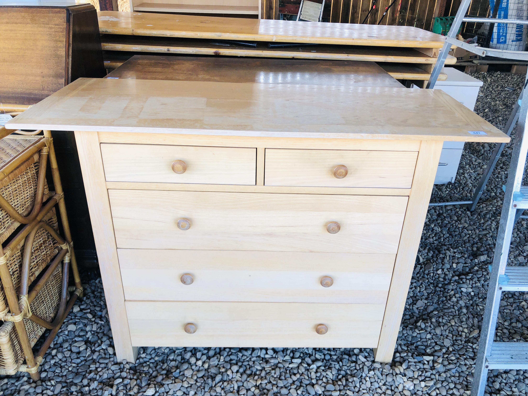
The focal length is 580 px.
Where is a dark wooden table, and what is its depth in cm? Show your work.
Position in the image: (254, 72)
Opposite edges: (109, 74), (402, 86)
Span in the image = sqrt((402 - 109)**2 + (86 - 74)**2) = 293 px
Actual span ~ 94.5 cm
Distance from the camera = focal length * actual span / span in the image = 580 * 94.5 / 293 = 187.1 cm
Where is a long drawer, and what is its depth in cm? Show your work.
Position in the image: (256, 221)
Opposite edges: (112, 217), (402, 223)
Span in the image = sqrt((402 - 112)**2 + (223 - 217)**2) = 290 px
Actual span ~ 76.7 cm
Distance from the camera = focal length * actual span / span in the image = 580 * 76.7 / 290 = 153.4 cm
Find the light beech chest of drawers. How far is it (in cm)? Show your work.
Position in the image: (257, 204)
Opposite edges: (9, 126), (501, 141)
Span in the image = sqrt((501 - 9)**2 + (141 - 126)**2) = 492 px
Actual span ~ 129.8 cm
Distance from the camera = focal length * actual span / span in the image = 580 * 129.8 / 492 = 153.0 cm
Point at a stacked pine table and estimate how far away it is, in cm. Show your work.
Position in the image: (270, 40)
Opposite edges: (101, 29), (455, 58)
Span in the image = sqrt((455 - 101)**2 + (58 - 29)**2) = 355 px
Actual span ~ 127.9 cm
Distance from the camera = focal length * actual span / span in the image = 580 * 127.9 / 355 = 209.0 cm
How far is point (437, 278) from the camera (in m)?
2.191
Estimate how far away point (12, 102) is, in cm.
170.7
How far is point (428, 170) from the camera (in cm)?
147.2
